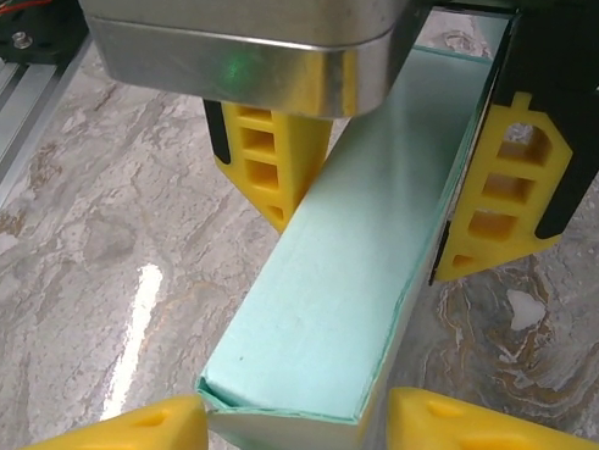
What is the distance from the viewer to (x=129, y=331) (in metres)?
0.23

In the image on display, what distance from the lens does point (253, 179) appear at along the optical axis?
0.15 m

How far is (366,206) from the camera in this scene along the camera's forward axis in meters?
0.14

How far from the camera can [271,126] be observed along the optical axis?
0.13 meters

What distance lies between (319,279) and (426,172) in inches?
1.91

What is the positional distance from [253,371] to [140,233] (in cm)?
17.0

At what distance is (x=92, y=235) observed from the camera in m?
0.26

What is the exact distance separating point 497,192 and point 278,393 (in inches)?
2.91

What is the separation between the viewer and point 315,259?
5.18 inches

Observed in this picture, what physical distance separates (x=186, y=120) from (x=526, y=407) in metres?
0.25

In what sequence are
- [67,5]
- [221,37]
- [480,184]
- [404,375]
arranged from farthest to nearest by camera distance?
[67,5] > [404,375] > [480,184] > [221,37]

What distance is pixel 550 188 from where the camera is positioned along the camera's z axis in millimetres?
113

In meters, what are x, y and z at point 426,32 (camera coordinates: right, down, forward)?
(0.095, -0.145, 0.362)

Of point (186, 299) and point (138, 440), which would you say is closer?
point (138, 440)

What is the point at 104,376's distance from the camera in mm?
218

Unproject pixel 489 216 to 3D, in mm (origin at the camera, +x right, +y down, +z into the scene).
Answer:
(52, -2, 132)

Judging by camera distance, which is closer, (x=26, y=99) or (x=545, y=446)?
(x=545, y=446)

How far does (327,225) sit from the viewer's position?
0.14 m

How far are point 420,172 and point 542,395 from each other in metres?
0.13

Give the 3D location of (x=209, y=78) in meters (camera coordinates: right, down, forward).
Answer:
(-0.012, -0.019, 0.061)

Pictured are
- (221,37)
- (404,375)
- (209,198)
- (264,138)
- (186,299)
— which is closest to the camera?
(221,37)
